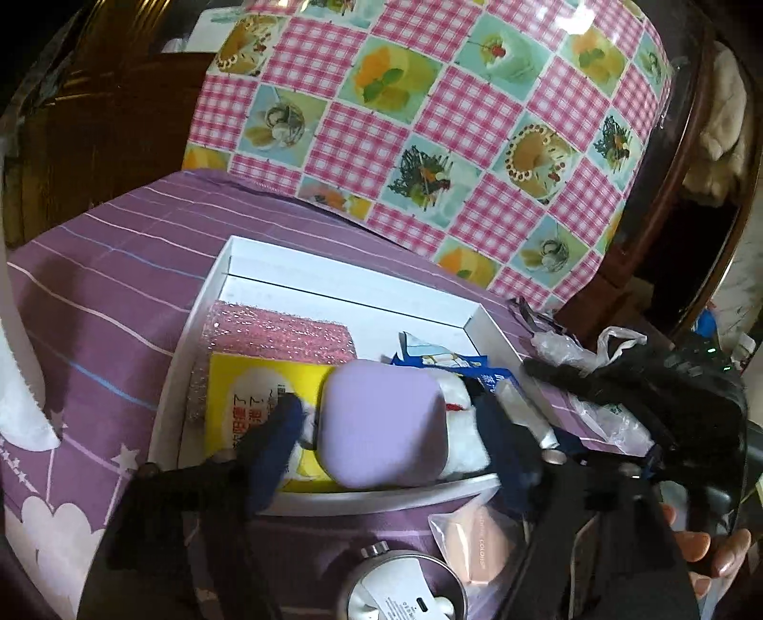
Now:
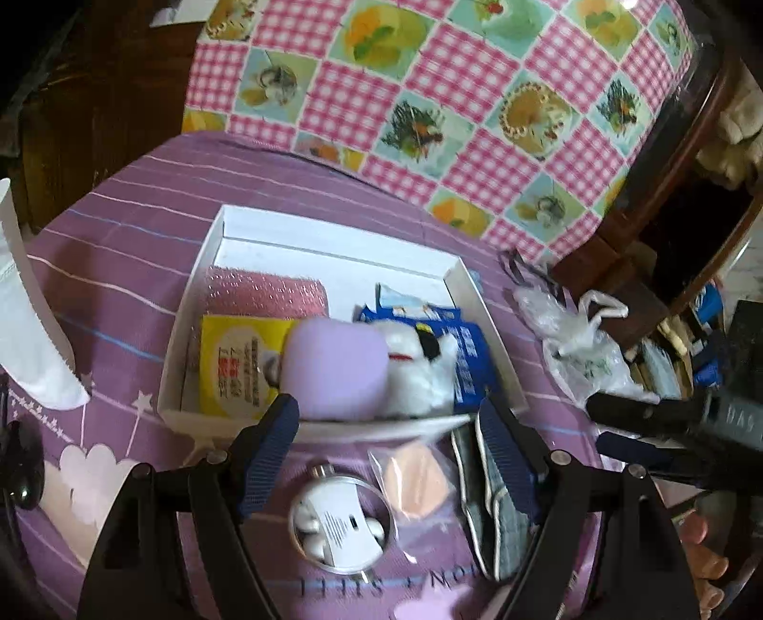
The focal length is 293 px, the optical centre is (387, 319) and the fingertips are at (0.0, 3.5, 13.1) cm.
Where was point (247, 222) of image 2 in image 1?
[256, 258]
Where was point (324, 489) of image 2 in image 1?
[381, 570]
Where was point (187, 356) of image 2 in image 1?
[186, 406]
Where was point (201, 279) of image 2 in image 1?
[204, 316]
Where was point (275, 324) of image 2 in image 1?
[304, 370]
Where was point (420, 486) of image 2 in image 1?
[484, 549]
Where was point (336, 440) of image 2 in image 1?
[384, 510]
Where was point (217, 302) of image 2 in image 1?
[226, 341]
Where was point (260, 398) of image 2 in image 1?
[290, 463]
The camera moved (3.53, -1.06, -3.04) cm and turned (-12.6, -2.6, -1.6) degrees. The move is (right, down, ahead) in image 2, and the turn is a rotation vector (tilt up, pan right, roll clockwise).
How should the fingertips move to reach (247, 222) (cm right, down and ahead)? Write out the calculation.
Same point in image 1: (256, 258)
Lens distortion: too large to triangulate
Estimated depth ≈ 24.4 cm
Right of the camera ≈ -13.4 cm
Down from the camera ≈ -9.2 cm
From the fingertips = (right, down, depth) - fingertips = (-13.4, -9.2, 24.4) - (0.0, 3.5, 13.1) = (-13.4, -12.7, 11.3) cm
Would the fingertips close on that exact spot? no
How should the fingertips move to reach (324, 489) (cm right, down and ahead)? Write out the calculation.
Same point in image 1: (381, 570)
Lens distortion: too large to triangulate
Estimated depth ≈ 14.3 cm
Right of the camera ≈ -3.6 cm
Down from the camera ≈ 9.6 cm
From the fingertips = (right, down, depth) - fingertips = (-3.6, 9.6, 14.3) - (0.0, 3.5, 13.1) = (-3.6, 6.1, 1.2) cm
Would the fingertips close on that exact spot? no
